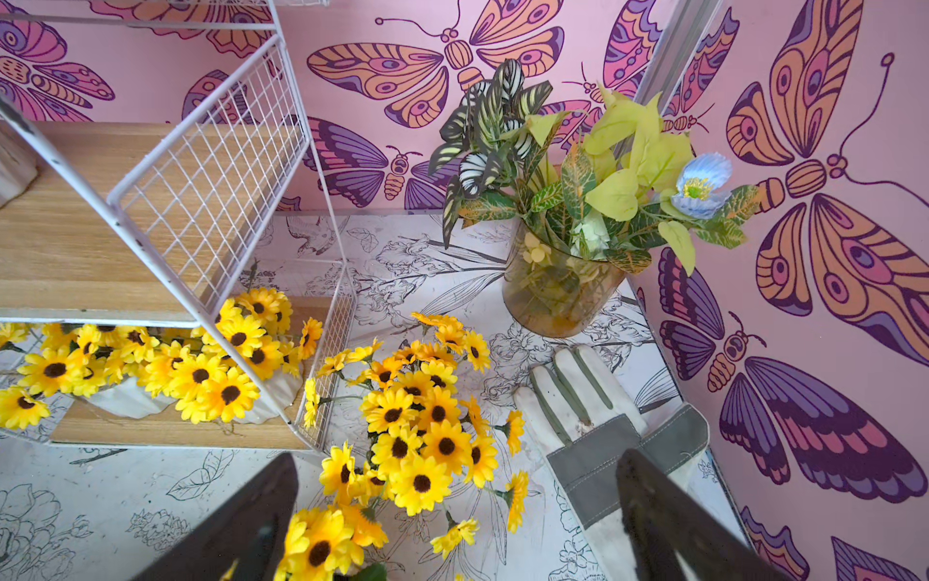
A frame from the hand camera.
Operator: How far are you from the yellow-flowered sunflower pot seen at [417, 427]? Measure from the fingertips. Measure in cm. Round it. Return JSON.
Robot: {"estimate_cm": 17}
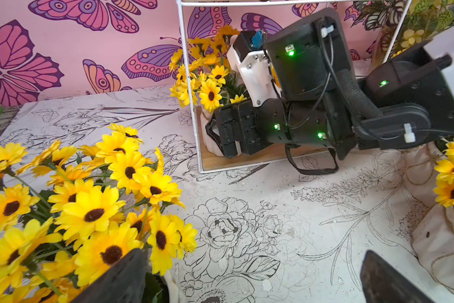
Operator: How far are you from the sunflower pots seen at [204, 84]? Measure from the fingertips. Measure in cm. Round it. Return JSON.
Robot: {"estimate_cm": 27}
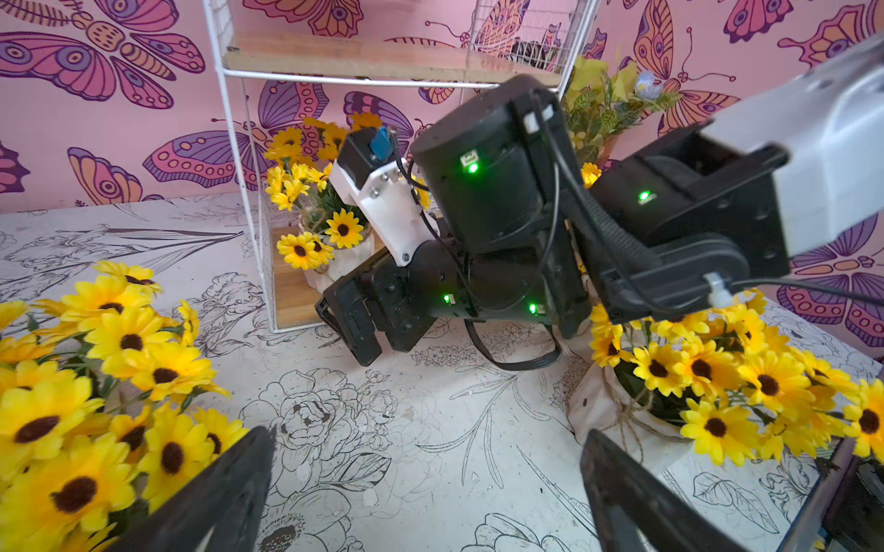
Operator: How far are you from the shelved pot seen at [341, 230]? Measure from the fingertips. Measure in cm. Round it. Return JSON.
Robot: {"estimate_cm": 24}
